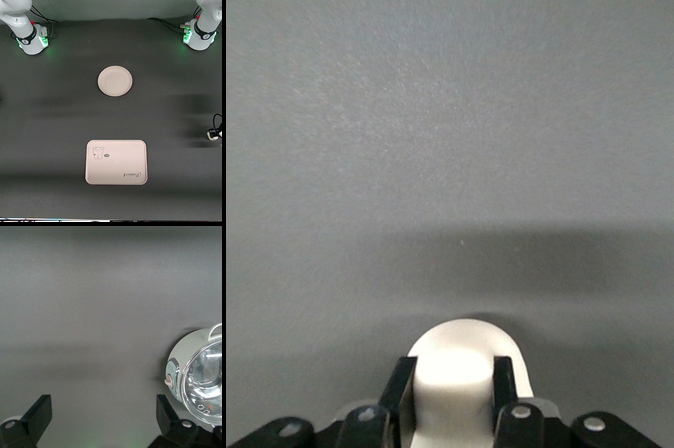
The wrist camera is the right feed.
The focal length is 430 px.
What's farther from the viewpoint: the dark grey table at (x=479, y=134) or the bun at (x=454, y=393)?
the dark grey table
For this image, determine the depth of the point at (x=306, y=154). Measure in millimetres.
189 mm
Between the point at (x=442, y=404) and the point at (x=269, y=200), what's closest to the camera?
the point at (x=442, y=404)
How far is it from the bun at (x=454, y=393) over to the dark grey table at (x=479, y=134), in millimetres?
105 mm
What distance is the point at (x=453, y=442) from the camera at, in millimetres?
142 mm
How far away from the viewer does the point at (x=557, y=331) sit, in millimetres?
192 mm
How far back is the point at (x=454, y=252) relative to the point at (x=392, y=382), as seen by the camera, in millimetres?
49 mm
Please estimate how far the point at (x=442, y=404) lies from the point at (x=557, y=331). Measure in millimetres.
73 mm
